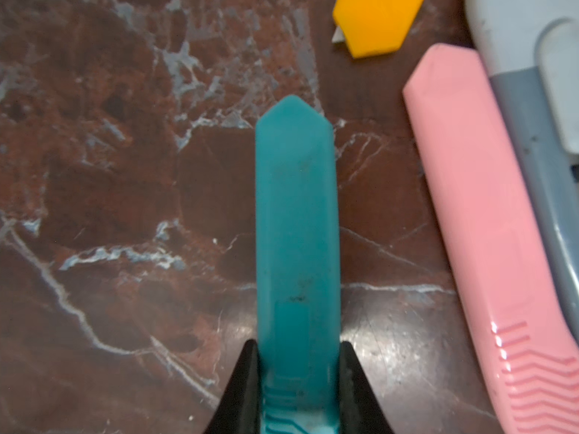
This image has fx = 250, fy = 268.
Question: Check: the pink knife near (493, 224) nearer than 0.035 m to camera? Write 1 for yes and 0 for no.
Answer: 0

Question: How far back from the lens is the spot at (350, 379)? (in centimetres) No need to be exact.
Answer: Relative to the camera, the spot at (350, 379) sits at a depth of 7 cm.

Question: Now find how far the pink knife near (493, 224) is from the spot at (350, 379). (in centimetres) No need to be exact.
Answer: distance from the spot at (350, 379) to the pink knife near (493, 224) is roughly 6 cm

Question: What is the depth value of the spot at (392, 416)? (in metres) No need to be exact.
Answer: The camera is separated from the spot at (392, 416) by 0.11 m.

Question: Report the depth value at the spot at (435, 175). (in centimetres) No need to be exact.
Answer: The camera sees the spot at (435, 175) at a depth of 8 cm.

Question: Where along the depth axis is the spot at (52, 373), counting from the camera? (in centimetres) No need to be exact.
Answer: The camera sees the spot at (52, 373) at a depth of 13 cm.

